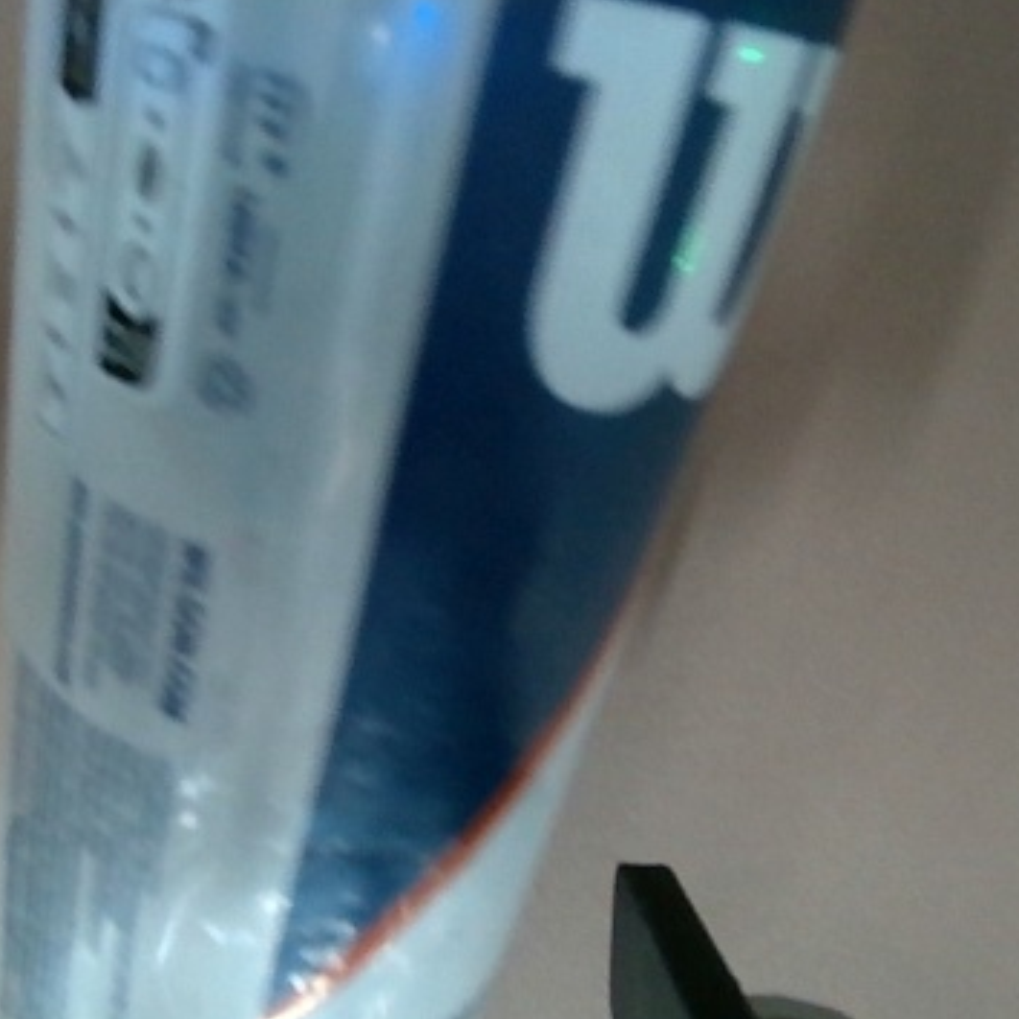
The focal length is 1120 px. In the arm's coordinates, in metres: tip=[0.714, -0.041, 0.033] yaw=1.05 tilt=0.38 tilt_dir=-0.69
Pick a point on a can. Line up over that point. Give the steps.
Can: pixel (349, 464)
Where the gripper would land: (287, 926)
Gap right in the picture ≈ 0.014 m
Gap up in the picture ≈ 0.091 m
Picture right, in the arm's axes = (cos(yaw), sin(yaw)) = (cos(1.05), sin(1.05)) = (0.498, 0.867)
Picture up, in the arm's axes = (-sin(yaw), cos(yaw)) = (-0.867, 0.498)
Move = gap right × picture right + gap up × picture up = 0.014 × (0.498, 0.867) + 0.091 × (-0.867, 0.498) = (-0.072, 0.057) m
Target = tip + move = (0.714, -0.041) + (-0.072, 0.057) = (0.642, 0.016) m
Distance to move = √((-0.072)² + 0.057²) = 0.092 m
Lined up before moving (within 0.02 m)? 0.092 ≥ 0.02, so no
